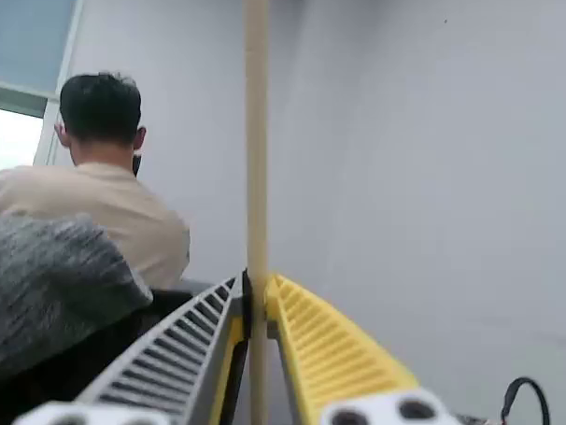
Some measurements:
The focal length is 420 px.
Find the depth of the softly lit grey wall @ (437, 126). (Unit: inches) 46.8
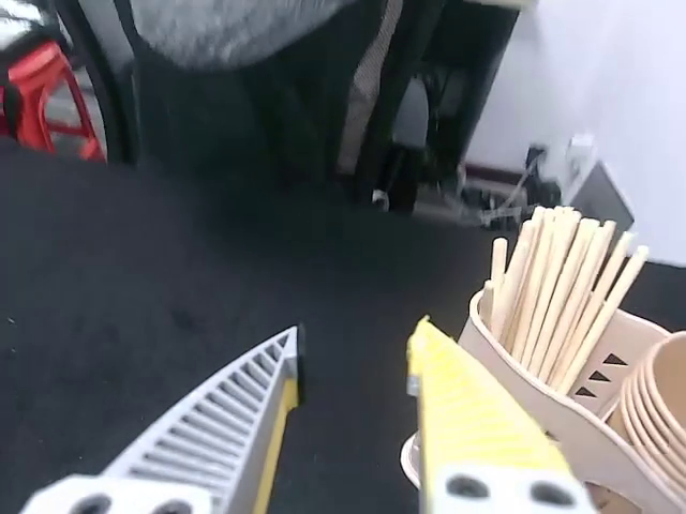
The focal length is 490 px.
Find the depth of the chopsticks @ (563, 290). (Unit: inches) 9.9
